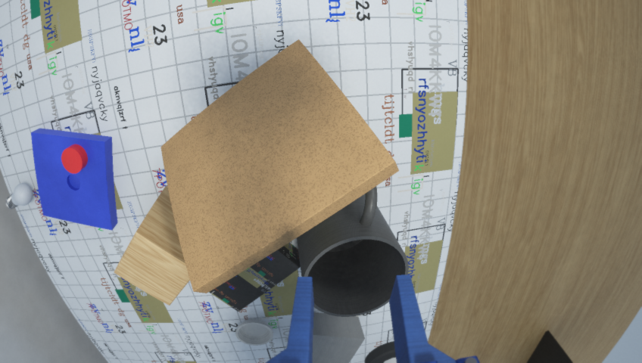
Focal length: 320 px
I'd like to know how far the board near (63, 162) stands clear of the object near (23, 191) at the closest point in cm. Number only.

1.9

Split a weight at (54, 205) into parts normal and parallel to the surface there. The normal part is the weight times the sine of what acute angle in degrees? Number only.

90

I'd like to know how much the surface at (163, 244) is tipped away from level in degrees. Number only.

89

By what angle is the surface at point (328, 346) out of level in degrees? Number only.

0

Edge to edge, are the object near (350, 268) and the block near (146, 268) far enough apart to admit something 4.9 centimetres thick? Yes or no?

yes

